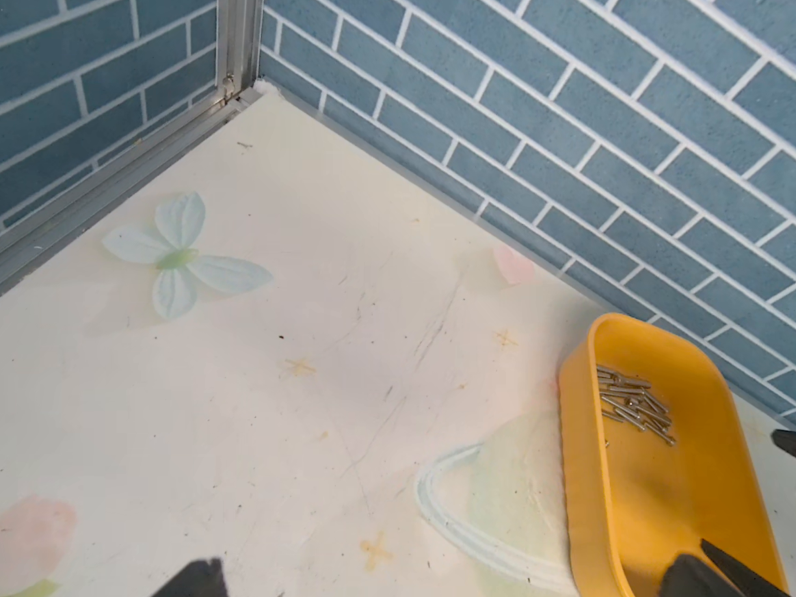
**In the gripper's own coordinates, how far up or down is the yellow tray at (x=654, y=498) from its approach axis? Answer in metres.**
down 0.255 metres

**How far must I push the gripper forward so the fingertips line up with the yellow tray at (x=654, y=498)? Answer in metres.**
about 0.241 metres

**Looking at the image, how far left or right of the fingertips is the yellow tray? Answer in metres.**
right 0.198 metres

